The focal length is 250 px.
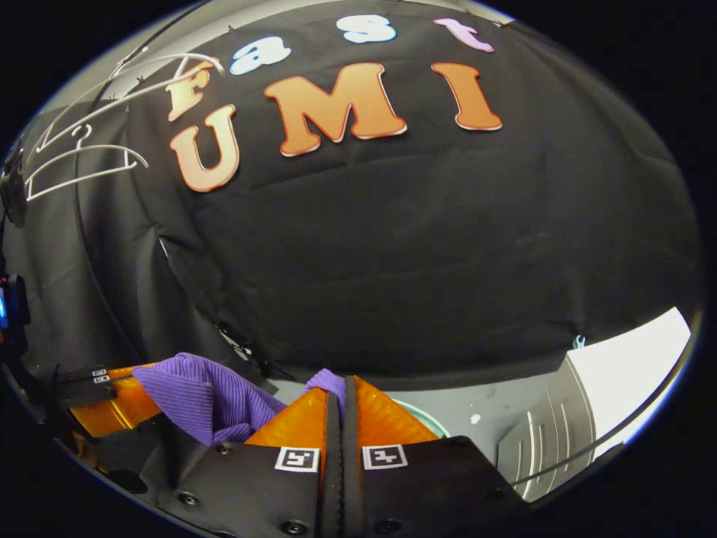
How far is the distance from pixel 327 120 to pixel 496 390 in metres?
1.376

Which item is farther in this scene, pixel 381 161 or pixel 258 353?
pixel 258 353

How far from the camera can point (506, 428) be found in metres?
0.675

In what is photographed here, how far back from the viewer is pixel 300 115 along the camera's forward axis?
1.833ft

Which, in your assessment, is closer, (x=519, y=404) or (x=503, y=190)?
(x=503, y=190)

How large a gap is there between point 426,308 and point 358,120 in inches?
27.73

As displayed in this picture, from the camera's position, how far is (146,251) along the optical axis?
27.22 inches

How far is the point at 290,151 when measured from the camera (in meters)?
0.606

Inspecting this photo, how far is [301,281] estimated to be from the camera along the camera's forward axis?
80.2 cm

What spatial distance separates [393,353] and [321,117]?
984mm

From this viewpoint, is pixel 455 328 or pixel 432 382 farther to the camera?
pixel 432 382

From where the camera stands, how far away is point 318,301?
2.726 feet

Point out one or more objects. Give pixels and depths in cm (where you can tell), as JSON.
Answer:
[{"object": "white slatted panel", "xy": [559, 437]}, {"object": "pale grey floor", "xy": [509, 410], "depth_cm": 74.9}]

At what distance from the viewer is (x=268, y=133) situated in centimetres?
58.7

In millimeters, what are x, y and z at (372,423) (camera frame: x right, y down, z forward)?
(8, 77, 88)

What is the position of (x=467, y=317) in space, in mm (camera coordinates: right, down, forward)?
(399, 196, 812)

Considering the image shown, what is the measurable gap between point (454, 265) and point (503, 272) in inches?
7.26

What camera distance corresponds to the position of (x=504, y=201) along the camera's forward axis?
0.633 m
